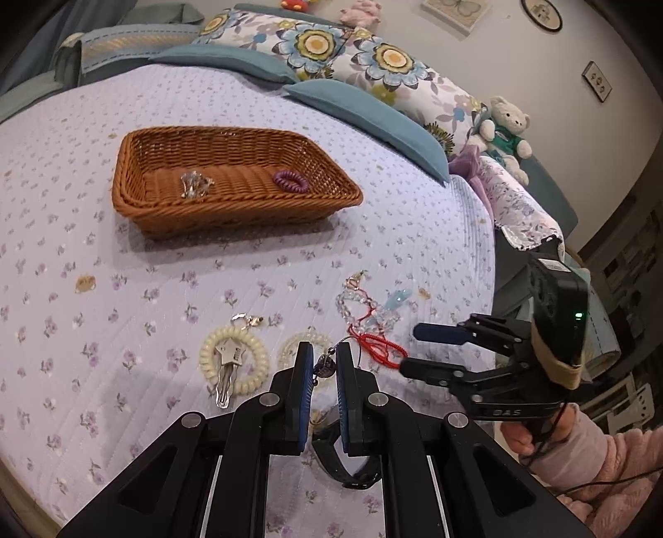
Input: please estimate depth for point (136,157)
(in centimeters)
Output: ~22.1 centimeters
Input: What distance separates point (532,361) from the camera? (in centimeters)
Output: ~14.8 centimeters
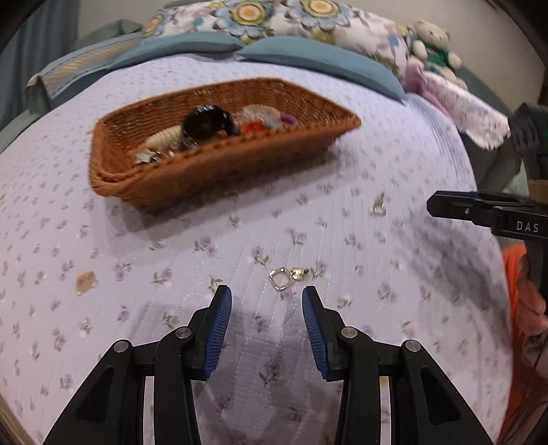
Input: please estimate depth for point (332,259)
(in centimeters)
Output: ~16.6 centimeters
Input: What distance separates point (200,161) from the camera? (in centimeters)
Output: ~13.7 centimeters
